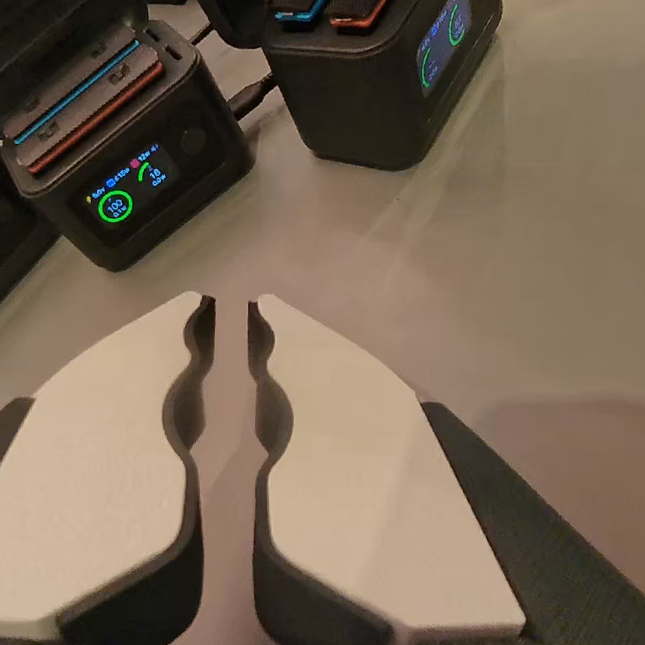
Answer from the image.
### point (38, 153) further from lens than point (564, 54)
no

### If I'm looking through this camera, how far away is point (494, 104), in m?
0.213 m

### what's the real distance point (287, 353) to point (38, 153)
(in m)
0.133 m

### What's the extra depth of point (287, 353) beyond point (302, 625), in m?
0.036 m

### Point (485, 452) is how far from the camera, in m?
0.089 m

